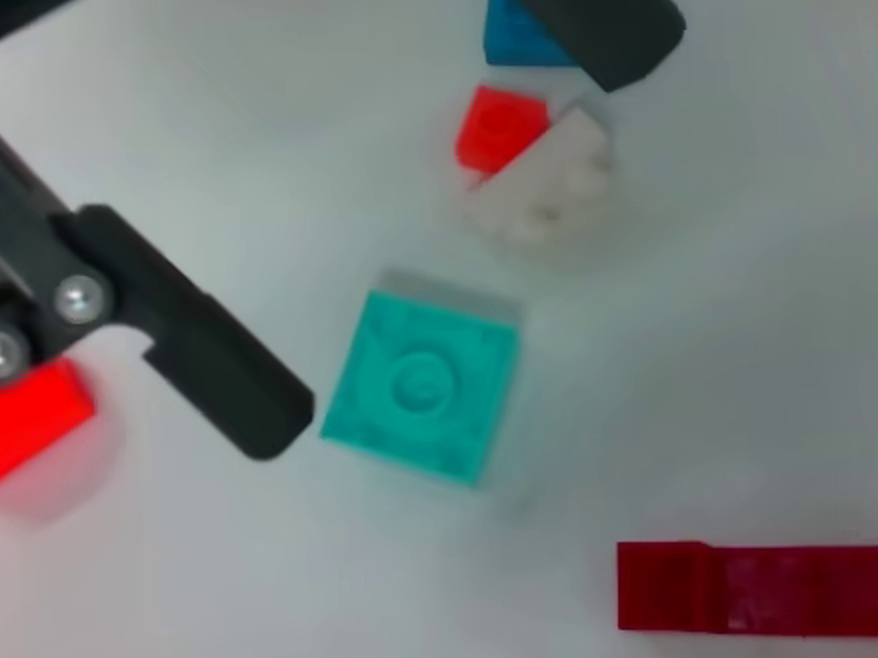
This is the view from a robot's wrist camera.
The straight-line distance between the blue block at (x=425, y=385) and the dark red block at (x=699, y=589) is 0.06 m.
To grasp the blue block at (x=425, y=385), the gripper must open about 0.03 m.
